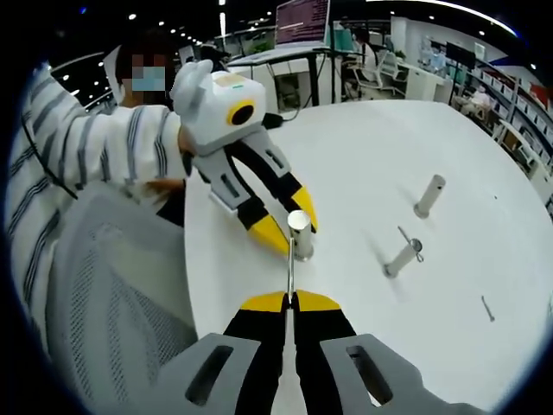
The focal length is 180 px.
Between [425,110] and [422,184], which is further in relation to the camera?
[425,110]

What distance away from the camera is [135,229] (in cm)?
17.2

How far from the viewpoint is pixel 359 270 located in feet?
0.59

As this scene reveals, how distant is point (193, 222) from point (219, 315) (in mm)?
141

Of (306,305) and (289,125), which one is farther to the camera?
(289,125)

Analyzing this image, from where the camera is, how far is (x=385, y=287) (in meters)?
0.16

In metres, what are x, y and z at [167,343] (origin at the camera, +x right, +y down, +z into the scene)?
(-0.135, 0.151, 0.135)

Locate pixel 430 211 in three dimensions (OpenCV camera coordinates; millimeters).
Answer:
(215, 0, 210)

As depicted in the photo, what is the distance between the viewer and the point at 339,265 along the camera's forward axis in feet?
0.61

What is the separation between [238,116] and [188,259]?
0.603ft

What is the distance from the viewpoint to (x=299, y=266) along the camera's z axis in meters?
0.19

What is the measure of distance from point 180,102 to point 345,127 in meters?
0.35

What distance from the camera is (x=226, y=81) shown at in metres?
0.11

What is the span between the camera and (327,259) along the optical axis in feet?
0.63

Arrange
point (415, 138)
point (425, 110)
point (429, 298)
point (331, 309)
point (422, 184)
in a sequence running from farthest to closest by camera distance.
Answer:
1. point (425, 110)
2. point (415, 138)
3. point (422, 184)
4. point (429, 298)
5. point (331, 309)

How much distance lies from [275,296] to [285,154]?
0.27 m

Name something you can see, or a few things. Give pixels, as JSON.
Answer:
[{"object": "spare cotter pin", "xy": [488, 308]}]

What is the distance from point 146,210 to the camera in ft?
0.65
